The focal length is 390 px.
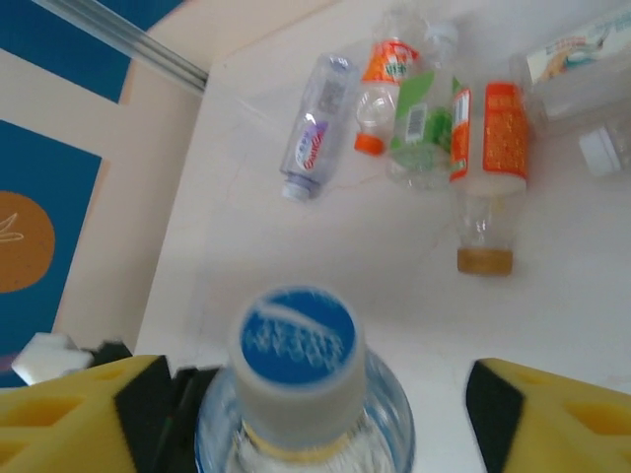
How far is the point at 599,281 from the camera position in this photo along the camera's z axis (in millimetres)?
271

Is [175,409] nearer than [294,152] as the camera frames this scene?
Yes

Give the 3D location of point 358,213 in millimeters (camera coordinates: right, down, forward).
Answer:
(50, -26, 435)

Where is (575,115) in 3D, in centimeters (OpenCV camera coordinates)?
(20.2, -9.3, 29.5)

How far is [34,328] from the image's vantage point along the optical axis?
63.2cm

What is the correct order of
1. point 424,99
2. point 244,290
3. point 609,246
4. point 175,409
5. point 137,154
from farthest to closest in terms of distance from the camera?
point 137,154 → point 244,290 → point 424,99 → point 609,246 → point 175,409

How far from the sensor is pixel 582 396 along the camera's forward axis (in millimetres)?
71

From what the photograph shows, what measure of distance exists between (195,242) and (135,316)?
0.754ft

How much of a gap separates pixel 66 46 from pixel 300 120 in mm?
498

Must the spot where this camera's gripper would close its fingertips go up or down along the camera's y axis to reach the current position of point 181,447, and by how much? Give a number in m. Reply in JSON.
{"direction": "down", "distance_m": 0.064}

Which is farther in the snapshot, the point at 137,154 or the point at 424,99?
the point at 137,154

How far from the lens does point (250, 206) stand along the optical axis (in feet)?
1.889

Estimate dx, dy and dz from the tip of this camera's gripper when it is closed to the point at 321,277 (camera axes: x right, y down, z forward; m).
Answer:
(0.008, 0.013, 0.353)

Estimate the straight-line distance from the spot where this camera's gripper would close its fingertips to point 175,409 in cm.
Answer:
12.8

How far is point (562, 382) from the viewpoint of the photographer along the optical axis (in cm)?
7.6

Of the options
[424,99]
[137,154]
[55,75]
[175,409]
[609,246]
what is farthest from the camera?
[137,154]

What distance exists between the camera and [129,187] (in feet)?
2.447

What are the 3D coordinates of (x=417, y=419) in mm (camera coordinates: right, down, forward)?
(90, 157, 332)

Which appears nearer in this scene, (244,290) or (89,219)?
(244,290)

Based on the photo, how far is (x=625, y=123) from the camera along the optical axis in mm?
250

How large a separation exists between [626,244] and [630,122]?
82mm

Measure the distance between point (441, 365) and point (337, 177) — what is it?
0.243 metres

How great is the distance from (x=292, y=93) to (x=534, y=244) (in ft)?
1.336

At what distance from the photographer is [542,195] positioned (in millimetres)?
310

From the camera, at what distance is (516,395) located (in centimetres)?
7.3

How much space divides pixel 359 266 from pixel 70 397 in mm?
358

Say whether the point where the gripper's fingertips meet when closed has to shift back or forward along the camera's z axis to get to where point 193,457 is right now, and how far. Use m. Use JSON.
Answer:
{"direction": "forward", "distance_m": 0.084}
